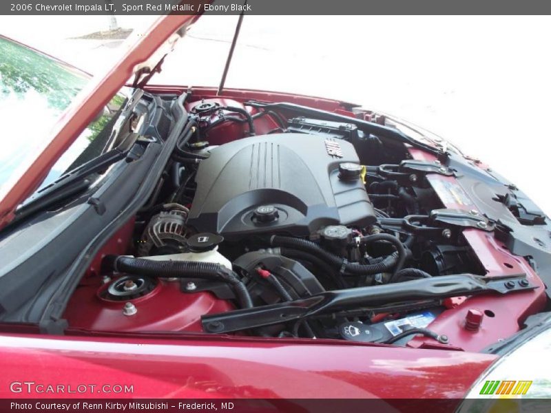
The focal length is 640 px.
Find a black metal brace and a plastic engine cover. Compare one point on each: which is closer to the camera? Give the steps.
Black metal brace: pixel (364, 299), depth ~ 137.5 cm
Plastic engine cover: pixel (278, 187), depth ~ 164.4 cm
Comparison: 137.5 < 164.4
Answer: black metal brace
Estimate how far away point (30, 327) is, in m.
1.209
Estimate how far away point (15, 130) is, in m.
1.604
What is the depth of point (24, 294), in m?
1.249
